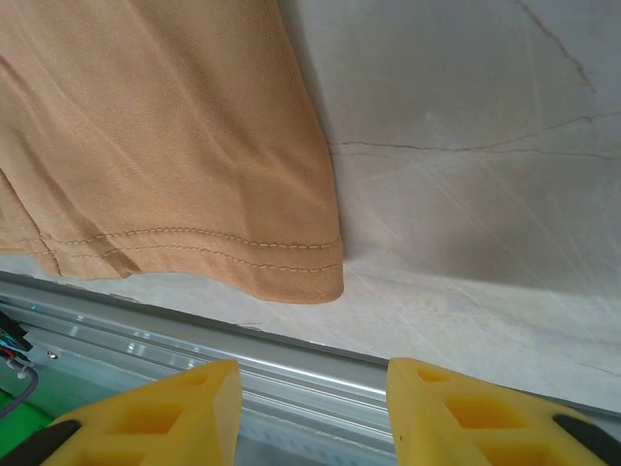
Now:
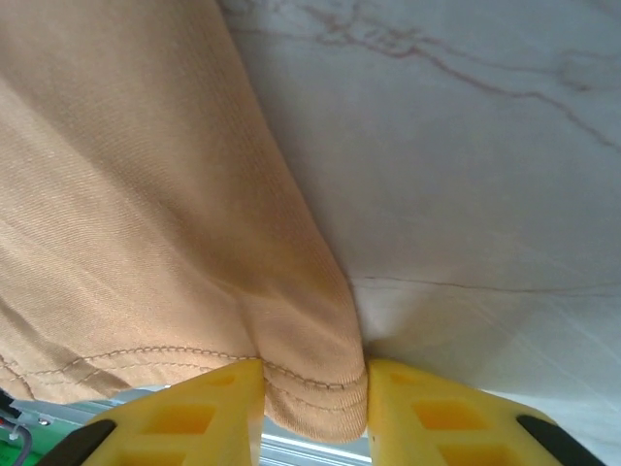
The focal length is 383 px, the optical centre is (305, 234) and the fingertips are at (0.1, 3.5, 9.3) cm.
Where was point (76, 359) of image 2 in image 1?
[99, 235]
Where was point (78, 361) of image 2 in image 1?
[100, 237]
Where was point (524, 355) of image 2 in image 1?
[469, 226]
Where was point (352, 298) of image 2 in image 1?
[332, 165]
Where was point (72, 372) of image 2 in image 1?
[95, 245]
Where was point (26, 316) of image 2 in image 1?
[64, 186]
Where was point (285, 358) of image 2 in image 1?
[271, 229]
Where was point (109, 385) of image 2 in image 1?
[124, 266]
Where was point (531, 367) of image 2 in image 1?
[475, 240]
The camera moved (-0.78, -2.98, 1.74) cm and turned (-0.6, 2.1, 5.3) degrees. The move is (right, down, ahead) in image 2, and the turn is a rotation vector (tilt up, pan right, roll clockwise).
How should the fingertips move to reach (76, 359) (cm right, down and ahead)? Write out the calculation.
In image 1: (99, 235)
Lens distortion: small
With the camera's turn undone = (99, 235) rotated by (0.6, -2.1, -5.3) degrees = (81, 251)
Disparity in y = 251 - 359 = -108 px
Pixels from centre = 251 - 234 = 17 px
Depth = (focal length * move down - pixels from centre * move ahead) / disparity = (383 * (-2.98) - 17 * 1.74) / (-108) = (-1141.34 - 29.58) / (-108) = -1170.92 / (-108) = 10.8 cm
Right of the camera ≈ -6.6 cm
Down from the camera ≈ 3.6 cm
Offset = (right, down, depth) - fingertips = (-6.6, 3.6, 10.8) - (0.1, 3.5, 9.3) = (-6.7, 0.1, 1.5) cm
Would closing now pinch that exact spot? no
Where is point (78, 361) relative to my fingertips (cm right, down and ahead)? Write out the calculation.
In image 1: (100, 237)
Lens distortion: small
With the camera's turn undone = (100, 237) rotated by (0.6, -2.1, -5.3) degrees = (83, 253)
Disparity in y = 253 - 361 = -108 px
Pixels from centre = 253 - 234 = 19 px
Depth = (focal length * move down - pixels from centre * move ahead) / disparity = (383 * (-2.98) - 19 * 1.74) / (-108) = (-1141.34 - 33.06) / (-108) = -1174.4 / (-108) = 10.9 cm
Right of the camera = (x - centre x) * depth / focal length = (78 - 305) * 10.9 / 383 = -6.5 cm
Down from the camera = (y - centre y) * depth / focal length = (361 - 234) * 10.9 / 383 = 3.6 cm
Offset = (right, down, depth) - fingertips = (-6.5, 3.6, 10.9) - (0.1, 3.5, 9.3) = (-6.6, 0.1, 1.6) cm
Would closing now pinch that exact spot? no
